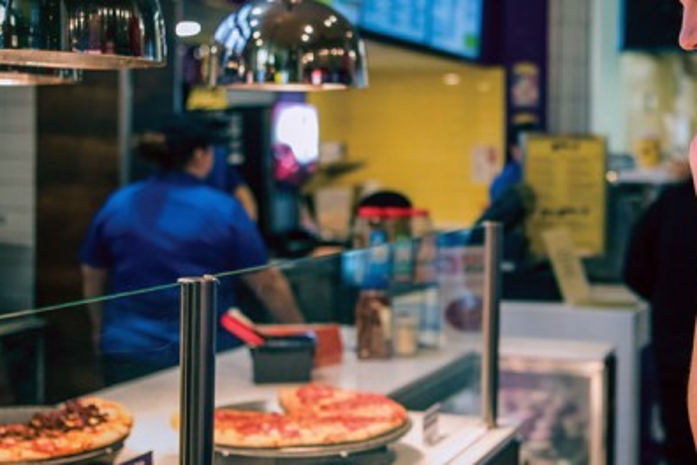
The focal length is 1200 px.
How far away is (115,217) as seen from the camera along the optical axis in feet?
14.1

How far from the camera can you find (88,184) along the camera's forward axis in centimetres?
490

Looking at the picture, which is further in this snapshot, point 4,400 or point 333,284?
point 333,284

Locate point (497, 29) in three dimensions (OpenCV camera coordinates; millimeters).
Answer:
(1242, -1699, 9994)

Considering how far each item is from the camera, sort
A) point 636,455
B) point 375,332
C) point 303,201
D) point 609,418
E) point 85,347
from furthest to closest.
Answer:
point 303,201 > point 636,455 > point 609,418 > point 375,332 > point 85,347

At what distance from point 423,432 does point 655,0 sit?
296 inches

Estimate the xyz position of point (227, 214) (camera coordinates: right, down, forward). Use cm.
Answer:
(-42, -6, 422)

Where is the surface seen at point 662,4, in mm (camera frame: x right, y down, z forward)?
(2499, -1816, 9451)

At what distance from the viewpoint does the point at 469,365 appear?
10.3 feet

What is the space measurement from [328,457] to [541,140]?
3.85 meters

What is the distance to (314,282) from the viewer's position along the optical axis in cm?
276

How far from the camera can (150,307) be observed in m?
1.73

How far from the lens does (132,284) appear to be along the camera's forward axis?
4.26 m

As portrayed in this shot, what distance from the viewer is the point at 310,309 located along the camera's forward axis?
2.87 meters

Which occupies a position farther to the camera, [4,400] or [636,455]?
[636,455]

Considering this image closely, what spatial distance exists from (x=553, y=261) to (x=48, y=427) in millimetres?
3300

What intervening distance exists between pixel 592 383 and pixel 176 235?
5.06 ft

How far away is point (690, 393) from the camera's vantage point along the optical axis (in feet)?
4.94

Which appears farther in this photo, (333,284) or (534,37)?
(534,37)

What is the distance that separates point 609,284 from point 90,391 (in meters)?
4.70

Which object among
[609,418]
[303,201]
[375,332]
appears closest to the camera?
[375,332]

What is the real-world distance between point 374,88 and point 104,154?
5.87m

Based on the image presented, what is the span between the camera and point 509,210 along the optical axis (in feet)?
20.1
